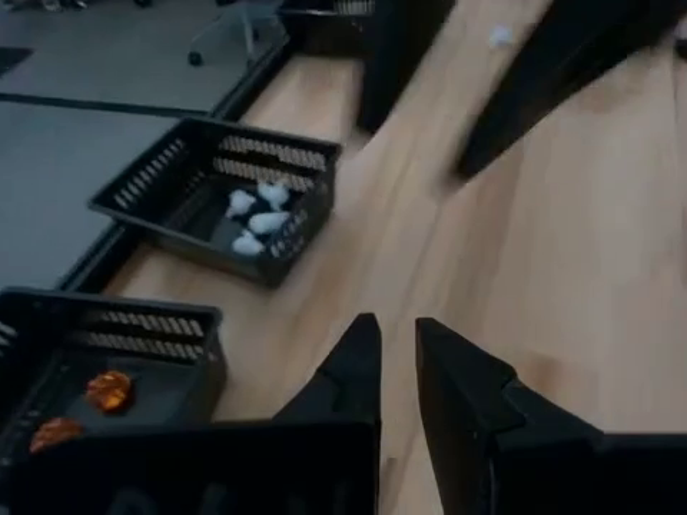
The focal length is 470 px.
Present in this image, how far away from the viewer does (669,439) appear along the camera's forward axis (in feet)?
0.113

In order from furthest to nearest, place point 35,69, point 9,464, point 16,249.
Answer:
point 35,69 → point 16,249 → point 9,464

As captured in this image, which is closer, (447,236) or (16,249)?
(447,236)

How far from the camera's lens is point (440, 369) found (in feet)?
0.256

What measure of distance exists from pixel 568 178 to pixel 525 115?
0.769 feet

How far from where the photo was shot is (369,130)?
0.506 ft

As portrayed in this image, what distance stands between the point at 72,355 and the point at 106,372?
41 mm

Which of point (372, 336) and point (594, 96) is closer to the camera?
point (372, 336)

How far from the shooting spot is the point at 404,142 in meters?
0.400

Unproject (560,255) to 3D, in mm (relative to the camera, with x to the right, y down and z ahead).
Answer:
(143, -1, 294)

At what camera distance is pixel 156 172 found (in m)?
0.373

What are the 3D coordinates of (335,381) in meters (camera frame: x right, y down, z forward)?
(-0.001, 0.019, 0.072)

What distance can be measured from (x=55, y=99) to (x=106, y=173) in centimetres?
87.9

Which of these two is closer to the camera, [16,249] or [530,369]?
[530,369]

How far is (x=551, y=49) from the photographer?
0.391 feet

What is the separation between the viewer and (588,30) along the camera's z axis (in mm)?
114

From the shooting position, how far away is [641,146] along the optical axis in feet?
1.121

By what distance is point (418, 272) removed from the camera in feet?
1.007

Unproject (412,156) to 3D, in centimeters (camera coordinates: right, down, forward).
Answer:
(5.9, -8.4, 38.5)

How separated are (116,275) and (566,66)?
335 millimetres

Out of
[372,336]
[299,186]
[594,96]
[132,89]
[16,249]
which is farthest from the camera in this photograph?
[132,89]

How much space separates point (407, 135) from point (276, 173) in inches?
4.77

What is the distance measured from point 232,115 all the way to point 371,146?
0.149m
